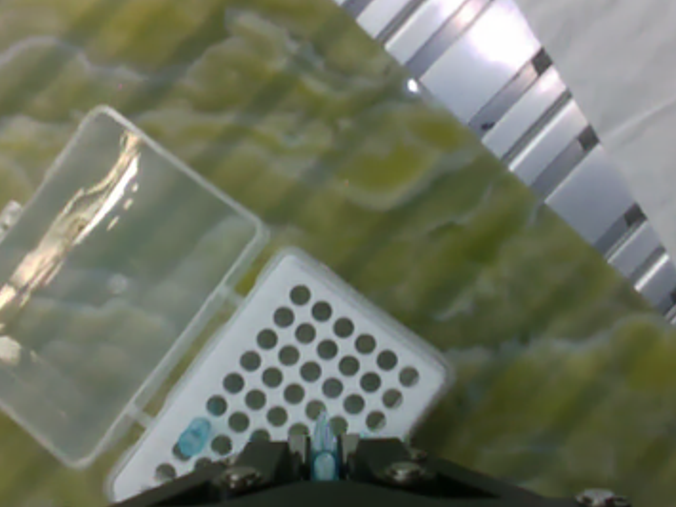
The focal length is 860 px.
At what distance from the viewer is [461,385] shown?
387 millimetres

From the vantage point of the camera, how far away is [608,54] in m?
0.384

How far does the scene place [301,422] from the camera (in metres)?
0.328

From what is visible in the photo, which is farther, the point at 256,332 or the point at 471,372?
the point at 471,372

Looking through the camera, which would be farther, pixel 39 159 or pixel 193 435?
pixel 39 159

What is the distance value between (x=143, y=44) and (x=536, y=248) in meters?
0.196

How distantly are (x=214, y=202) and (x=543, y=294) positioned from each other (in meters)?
0.153

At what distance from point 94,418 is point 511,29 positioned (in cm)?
25.3

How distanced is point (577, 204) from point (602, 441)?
10.6 cm

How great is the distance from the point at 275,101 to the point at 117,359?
133mm

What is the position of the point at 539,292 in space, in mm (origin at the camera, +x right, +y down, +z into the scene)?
(90, 17, 386)

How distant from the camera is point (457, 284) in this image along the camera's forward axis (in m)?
0.385

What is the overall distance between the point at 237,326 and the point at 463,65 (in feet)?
0.513

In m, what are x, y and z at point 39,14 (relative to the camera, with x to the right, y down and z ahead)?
(-0.131, -0.105, 0.374)

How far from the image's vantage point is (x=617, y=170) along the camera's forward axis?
0.386 m

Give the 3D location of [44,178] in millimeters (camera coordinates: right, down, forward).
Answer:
(-128, -33, 377)

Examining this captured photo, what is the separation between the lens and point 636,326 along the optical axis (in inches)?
15.30

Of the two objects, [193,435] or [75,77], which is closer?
[193,435]

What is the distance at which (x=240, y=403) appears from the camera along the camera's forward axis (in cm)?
32.8

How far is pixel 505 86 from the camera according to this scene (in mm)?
383

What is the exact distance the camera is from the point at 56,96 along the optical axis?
0.376m
